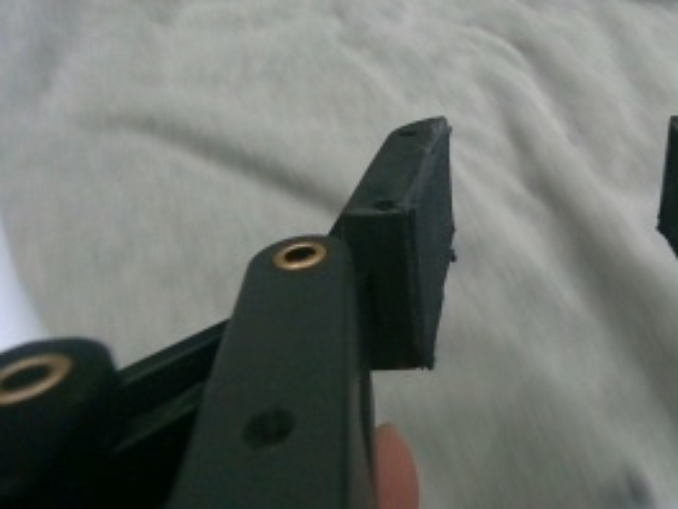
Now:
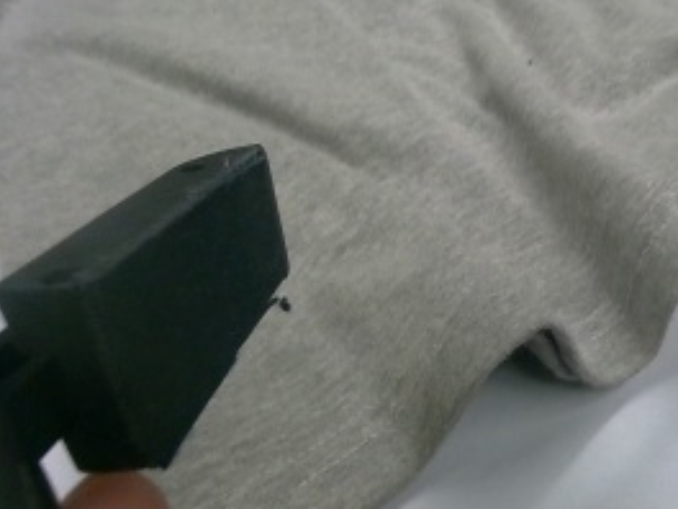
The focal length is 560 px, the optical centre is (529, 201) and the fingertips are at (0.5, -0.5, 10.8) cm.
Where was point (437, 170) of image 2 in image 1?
[496, 268]
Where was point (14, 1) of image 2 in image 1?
[61, 68]
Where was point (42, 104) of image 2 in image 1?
[101, 189]
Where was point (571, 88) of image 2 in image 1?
[614, 173]
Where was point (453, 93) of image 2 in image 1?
[499, 175]
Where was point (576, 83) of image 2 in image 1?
[618, 166]
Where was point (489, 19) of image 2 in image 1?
[528, 87]
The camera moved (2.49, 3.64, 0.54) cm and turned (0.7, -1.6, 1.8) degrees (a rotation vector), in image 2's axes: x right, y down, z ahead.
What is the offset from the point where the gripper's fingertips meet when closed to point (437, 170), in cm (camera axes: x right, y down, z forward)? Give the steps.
Match in image 1: (496, 268)
Lens distortion: small
Without the rotation = (496, 268) rotated by (-0.7, 1.6, -1.8) degrees = (514, 276)
Parallax in y = 276 - 170 = 106 px
Pixels from centre = 276 - 201 = 75 px
Depth = (focal length · move down - pixels from centre · move ahead) / parallax = (560 · 3.64 - 75 · 0.54) / 106 = (2038.4 - 40.5) / 106 = 1997.9 / 106 = 18.8 cm
Right of the camera = (x - centre x) · depth / focal length = (437 - 529) · 18.8 / 560 = -3.1 cm
Down from the camera = (y - centre y) · depth / focal length = (170 - 201) · 18.8 / 560 = -1.0 cm
Offset = (right, down, depth) - fingertips = (-3.1, -1.0, 18.8) - (0.5, -0.5, 10.8) = (-3.6, -0.5, 8.0) cm
Is that point where the fingertips would close? no
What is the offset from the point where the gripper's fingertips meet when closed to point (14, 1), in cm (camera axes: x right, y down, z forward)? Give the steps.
Match in image 1: (61, 68)
Lens distortion: small
Without the rotation = (61, 68) rotated by (-0.7, 1.6, -1.8) degrees = (84, 92)
Parallax in y = 92 - 1 = 91 px
Pixels from centre = 92 - 201 = -109 px
Depth = (focal length · move down - pixels from centre · move ahead) / parallax = (560 · 3.64 - (-109) · 0.54) / 91 = (2038.4 - (-58.86)) / 91 = 2097.26 / 91 = 23.0 cm
Right of the camera ≈ -21.4 cm
Down from the camera ≈ -8.3 cm
Offset = (right, down, depth) - fingertips = (-21.4, -8.3, 23.0) - (0.5, -0.5, 10.8) = (-21.9, -7.8, 12.2) cm
Is that point where the fingertips would close? no
